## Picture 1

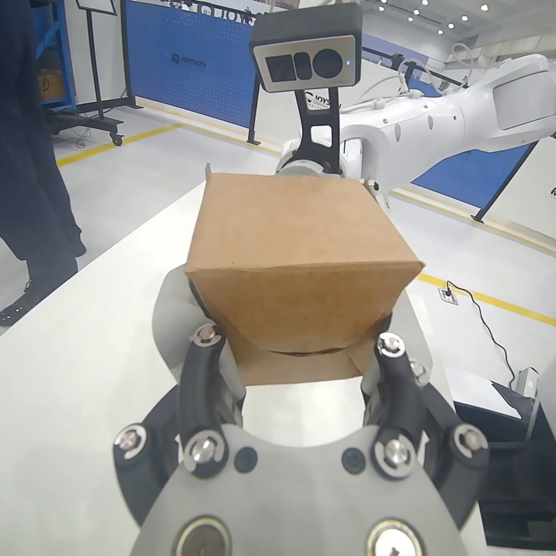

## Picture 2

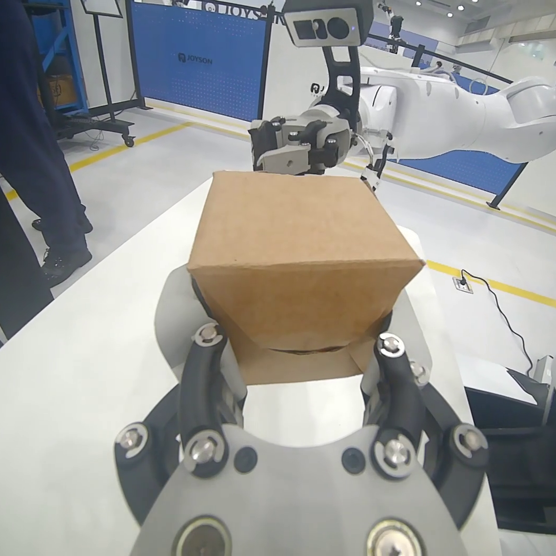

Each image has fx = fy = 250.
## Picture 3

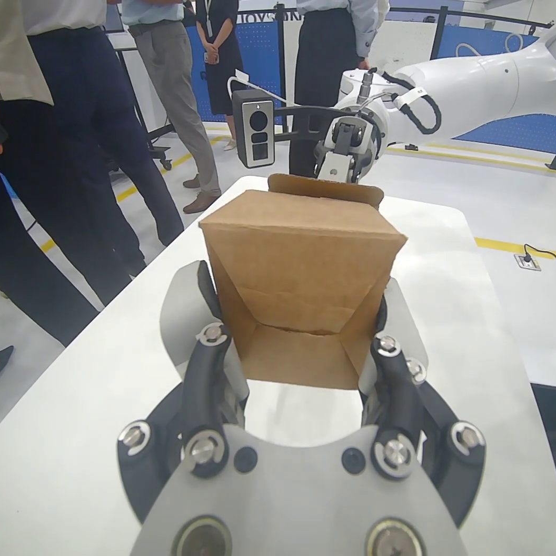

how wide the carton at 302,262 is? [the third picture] 66 millimeters
